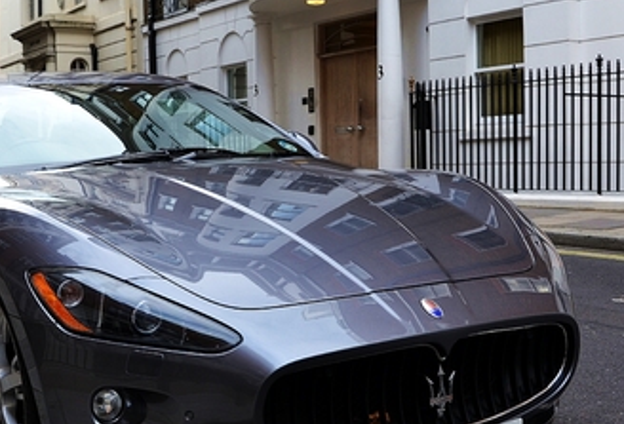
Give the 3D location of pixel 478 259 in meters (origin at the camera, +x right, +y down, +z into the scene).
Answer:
(0.54, 0.15, 3.54)

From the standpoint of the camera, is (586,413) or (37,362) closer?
(37,362)

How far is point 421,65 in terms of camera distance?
18443 mm

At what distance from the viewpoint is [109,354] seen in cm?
306

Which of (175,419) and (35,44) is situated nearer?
(175,419)

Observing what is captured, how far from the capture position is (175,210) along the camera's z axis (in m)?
3.61

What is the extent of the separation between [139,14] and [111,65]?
2.15m

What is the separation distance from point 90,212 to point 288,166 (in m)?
1.04

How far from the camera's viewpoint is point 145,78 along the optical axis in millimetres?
5335

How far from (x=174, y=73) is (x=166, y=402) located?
23525 millimetres

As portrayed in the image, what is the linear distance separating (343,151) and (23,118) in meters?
16.0

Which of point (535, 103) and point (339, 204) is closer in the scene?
point (339, 204)

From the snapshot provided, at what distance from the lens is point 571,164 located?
1472 centimetres

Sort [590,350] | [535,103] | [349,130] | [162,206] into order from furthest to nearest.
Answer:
[349,130] > [535,103] > [590,350] > [162,206]

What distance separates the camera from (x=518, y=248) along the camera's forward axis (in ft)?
12.2

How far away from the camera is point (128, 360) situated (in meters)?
3.04

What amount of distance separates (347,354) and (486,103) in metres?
14.4

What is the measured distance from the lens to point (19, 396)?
136 inches

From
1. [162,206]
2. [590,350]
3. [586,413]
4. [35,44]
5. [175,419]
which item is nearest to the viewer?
[175,419]

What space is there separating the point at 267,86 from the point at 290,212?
18.4 metres

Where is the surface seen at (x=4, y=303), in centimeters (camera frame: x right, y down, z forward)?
(-98, 29, 344)

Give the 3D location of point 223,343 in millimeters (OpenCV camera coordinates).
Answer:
(-243, 360, 2972)

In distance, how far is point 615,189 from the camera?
576 inches
